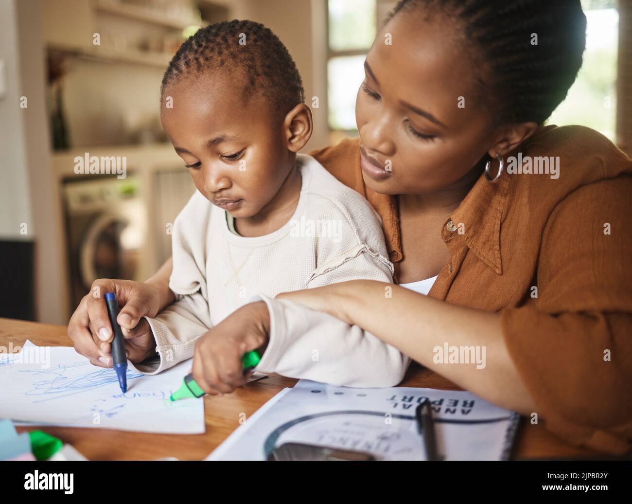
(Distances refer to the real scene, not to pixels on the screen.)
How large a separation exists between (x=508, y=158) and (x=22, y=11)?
2401mm

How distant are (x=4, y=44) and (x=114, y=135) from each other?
1.11 metres

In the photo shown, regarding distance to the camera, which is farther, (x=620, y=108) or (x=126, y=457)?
(x=620, y=108)

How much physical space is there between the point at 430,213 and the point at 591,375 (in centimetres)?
42

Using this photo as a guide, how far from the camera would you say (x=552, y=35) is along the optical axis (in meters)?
0.67

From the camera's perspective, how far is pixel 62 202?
2.80 m

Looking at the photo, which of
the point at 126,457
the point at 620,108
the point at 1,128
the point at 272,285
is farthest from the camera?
the point at 620,108

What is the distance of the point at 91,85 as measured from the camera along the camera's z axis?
3285 mm

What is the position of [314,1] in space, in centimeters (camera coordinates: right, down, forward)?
(-1, -209, 469)

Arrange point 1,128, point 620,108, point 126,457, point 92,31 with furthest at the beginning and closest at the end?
point 620,108, point 92,31, point 1,128, point 126,457

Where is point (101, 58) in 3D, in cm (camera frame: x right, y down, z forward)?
(-125, -112, 326)

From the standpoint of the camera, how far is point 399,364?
2.30 feet

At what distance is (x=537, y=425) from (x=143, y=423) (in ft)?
1.41

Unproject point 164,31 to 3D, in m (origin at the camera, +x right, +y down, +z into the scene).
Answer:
(-1.07, -1.56, 3.97)

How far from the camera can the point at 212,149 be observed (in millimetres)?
787

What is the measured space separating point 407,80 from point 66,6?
2.78 metres

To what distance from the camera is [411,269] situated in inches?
35.9

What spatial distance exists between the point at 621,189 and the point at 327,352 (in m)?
0.44

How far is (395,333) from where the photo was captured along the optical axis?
2.16ft

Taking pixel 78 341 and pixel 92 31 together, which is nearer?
pixel 78 341

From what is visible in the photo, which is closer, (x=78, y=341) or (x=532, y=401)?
(x=532, y=401)

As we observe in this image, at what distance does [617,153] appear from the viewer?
30.6 inches

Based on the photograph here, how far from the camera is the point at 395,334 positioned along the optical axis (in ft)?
2.16
